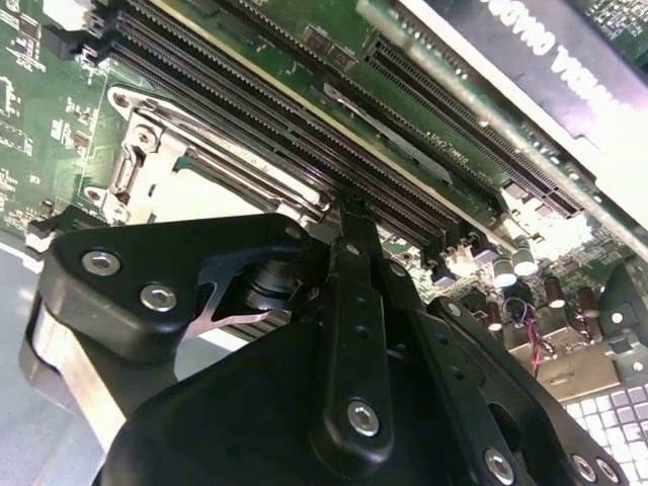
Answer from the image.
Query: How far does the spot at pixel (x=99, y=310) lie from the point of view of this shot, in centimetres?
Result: 6.5 centimetres
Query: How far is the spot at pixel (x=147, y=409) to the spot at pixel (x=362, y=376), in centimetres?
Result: 3.5 centimetres
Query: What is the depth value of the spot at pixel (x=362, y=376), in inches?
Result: 2.8 inches
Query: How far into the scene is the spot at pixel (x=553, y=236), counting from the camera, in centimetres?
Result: 15.4 centimetres
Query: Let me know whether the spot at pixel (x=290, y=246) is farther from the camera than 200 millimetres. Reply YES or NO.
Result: NO
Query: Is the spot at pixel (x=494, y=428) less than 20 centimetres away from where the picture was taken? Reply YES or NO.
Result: YES
